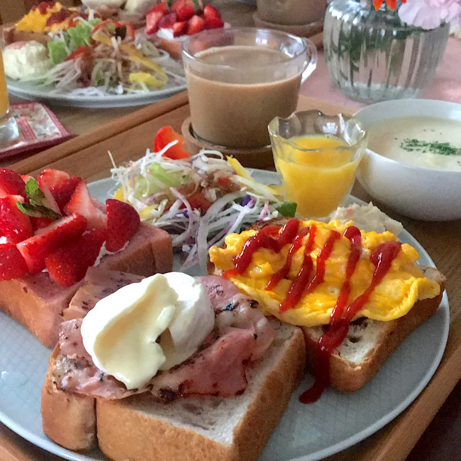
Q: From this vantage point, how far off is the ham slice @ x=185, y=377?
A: Roughly 32.7 centimeters.
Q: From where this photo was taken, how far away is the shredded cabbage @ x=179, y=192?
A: Roughly 49.3 centimeters.
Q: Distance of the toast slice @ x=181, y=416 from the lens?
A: Roughly 33.2 centimeters.
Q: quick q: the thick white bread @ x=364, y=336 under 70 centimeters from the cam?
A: Yes.
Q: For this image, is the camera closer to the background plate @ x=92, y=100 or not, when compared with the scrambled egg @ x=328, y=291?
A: No.
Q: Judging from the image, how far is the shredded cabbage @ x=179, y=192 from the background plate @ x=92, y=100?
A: Roughly 18.4 centimeters.
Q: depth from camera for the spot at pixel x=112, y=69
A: Roughly 68.1 centimeters.
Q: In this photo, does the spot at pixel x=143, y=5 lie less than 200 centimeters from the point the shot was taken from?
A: Yes.
